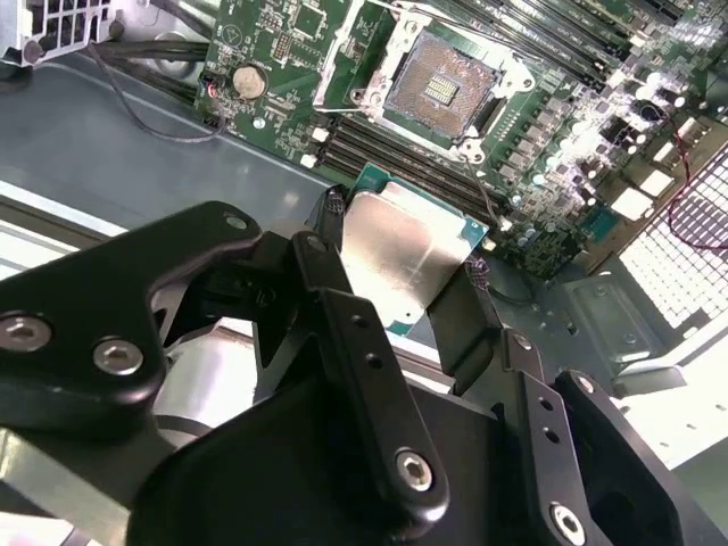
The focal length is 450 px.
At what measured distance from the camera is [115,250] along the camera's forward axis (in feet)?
0.27

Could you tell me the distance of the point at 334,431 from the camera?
73mm

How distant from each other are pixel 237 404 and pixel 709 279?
37.5 centimetres

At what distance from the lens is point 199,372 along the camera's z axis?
1.366ft

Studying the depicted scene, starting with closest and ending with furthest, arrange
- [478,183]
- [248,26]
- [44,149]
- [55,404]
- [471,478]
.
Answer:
1. [55,404]
2. [471,478]
3. [44,149]
4. [248,26]
5. [478,183]

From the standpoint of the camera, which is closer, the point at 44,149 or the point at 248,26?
the point at 44,149

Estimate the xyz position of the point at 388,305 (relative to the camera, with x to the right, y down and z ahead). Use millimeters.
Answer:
(9, 13, 160)

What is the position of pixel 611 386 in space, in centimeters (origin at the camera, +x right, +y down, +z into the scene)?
(13.6, 6.4, 24.5)

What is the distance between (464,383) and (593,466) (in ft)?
0.12

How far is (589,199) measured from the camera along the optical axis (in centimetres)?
32.3

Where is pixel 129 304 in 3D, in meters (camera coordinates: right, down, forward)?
(-0.038, 0.006, 0.072)

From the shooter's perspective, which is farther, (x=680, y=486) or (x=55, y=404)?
(x=680, y=486)

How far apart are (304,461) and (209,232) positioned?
0.178 feet

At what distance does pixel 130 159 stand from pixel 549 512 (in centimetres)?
25.3

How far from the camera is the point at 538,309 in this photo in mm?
325

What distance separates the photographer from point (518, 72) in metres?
0.28

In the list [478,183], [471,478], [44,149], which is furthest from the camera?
[478,183]

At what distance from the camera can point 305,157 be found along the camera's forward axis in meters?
0.30

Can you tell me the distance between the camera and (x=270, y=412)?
7.2cm

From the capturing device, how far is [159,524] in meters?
0.05

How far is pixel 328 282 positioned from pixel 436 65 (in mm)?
226

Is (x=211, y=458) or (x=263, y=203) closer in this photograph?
(x=211, y=458)
